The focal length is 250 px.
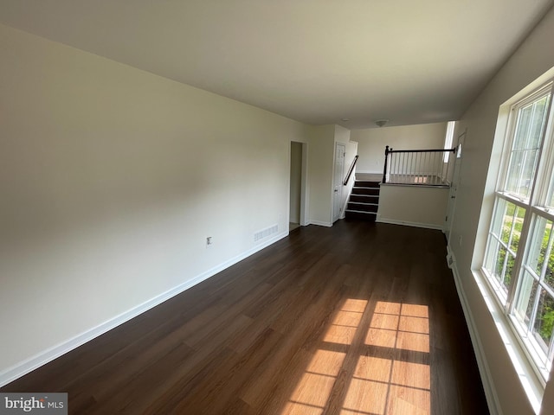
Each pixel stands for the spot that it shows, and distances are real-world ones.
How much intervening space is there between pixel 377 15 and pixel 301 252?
11.2 feet

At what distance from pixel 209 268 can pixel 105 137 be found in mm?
1947

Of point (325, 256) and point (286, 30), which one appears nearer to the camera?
point (286, 30)

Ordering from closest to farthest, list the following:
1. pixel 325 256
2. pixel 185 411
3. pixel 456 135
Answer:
pixel 185 411
pixel 325 256
pixel 456 135

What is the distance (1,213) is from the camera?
1.62 m

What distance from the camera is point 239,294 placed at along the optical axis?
2.91 meters

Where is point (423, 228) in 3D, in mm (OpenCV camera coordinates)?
(3457, 500, 5840)

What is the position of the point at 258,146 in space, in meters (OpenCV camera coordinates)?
(-0.30, -0.97, 3.95)

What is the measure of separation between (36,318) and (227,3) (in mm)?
2483

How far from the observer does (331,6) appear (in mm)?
1324

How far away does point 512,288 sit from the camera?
1.63m

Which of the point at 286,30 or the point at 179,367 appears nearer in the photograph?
the point at 286,30

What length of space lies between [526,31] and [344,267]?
298cm

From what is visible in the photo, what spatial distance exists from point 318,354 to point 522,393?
122cm

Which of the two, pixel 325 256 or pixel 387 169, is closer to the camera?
pixel 325 256

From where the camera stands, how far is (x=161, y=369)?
1.86m

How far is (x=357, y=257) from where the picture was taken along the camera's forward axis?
4.09m

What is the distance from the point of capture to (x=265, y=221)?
4430mm

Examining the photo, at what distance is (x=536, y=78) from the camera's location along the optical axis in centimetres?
148

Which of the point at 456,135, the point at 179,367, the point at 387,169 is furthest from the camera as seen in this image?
the point at 387,169

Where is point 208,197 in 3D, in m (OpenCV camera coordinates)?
(-0.88, -0.13, 3.15)

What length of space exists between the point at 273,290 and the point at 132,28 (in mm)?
2721

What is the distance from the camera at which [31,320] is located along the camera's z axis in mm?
1807
